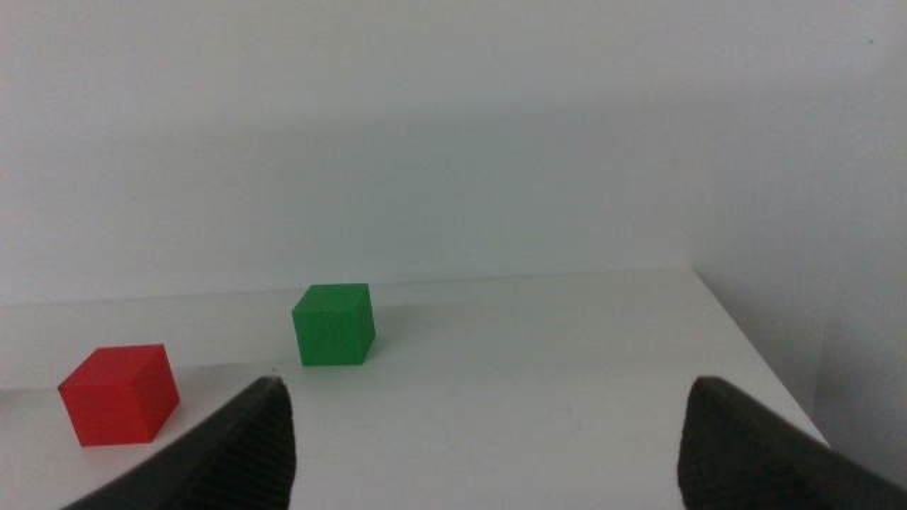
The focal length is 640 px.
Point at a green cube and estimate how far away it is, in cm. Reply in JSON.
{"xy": [332, 312], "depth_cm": 51.1}
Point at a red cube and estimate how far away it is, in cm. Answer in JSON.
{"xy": [118, 391], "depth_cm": 44.2}
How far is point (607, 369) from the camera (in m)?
0.494
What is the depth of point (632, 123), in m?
0.604
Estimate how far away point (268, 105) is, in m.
0.604
